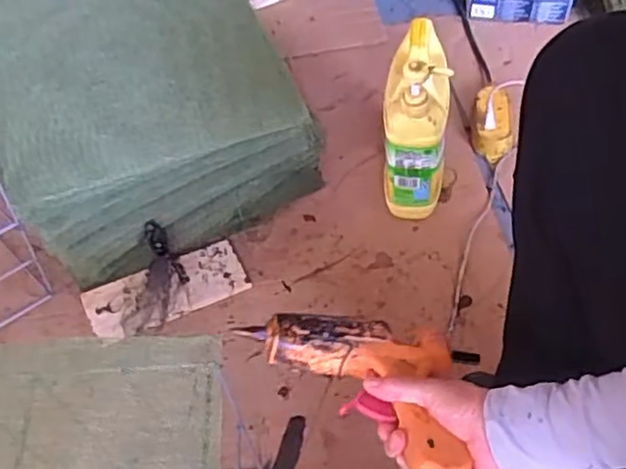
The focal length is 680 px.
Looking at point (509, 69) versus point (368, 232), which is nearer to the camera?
point (368, 232)

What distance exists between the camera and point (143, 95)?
805 millimetres

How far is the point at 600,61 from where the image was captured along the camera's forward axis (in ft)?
1.51

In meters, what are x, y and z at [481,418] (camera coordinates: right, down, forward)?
(0.122, 0.133, 0.471)

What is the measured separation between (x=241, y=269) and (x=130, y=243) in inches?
5.51

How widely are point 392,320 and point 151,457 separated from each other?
421 millimetres

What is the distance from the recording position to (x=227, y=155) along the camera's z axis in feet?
2.79

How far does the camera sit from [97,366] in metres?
0.52

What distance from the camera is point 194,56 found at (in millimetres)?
823

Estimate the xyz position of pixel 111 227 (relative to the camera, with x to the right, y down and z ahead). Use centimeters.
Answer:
(-23.8, -0.4, 84.5)

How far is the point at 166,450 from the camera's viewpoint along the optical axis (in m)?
0.48

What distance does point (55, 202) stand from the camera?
77.1cm

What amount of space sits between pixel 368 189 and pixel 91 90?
1.218ft

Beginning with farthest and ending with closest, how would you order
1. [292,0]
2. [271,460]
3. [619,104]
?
[292,0] > [271,460] > [619,104]

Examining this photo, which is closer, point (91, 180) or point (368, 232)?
point (91, 180)

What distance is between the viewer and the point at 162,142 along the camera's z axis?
78.1 centimetres

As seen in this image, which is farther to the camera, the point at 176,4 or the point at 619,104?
the point at 176,4

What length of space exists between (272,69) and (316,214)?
0.21 m

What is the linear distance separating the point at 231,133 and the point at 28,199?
226 millimetres

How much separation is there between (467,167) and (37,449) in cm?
68.6

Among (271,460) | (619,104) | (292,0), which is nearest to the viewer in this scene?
(619,104)

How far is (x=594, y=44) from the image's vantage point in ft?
1.53

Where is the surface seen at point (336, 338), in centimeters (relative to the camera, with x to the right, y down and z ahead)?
(1.9, 8.6, 55.2)
